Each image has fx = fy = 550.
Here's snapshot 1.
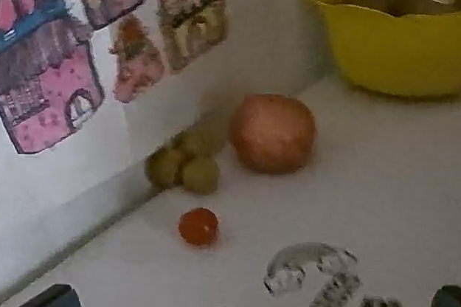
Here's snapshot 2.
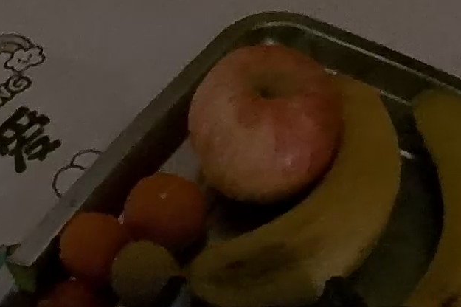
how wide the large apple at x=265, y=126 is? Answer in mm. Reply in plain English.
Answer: The width of the large apple at x=265, y=126 is 63 mm.
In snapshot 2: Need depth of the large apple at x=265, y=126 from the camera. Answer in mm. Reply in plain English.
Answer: Seen from the camera, the large apple at x=265, y=126 lies at a depth of 206 mm.
